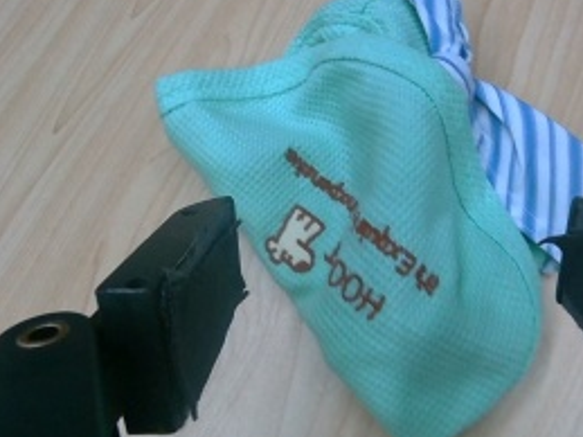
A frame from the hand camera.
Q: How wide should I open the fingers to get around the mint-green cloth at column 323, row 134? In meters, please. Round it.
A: Around 0.09 meters across.
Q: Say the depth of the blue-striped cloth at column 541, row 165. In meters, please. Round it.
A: The blue-striped cloth at column 541, row 165 sits about 0.19 meters away.
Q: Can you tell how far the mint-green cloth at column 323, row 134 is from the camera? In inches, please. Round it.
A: Looks like 8 inches.
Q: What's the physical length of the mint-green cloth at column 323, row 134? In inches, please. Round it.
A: Estimated 6 inches.
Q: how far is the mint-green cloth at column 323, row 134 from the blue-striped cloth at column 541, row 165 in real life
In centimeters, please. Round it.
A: About 9 centimeters.
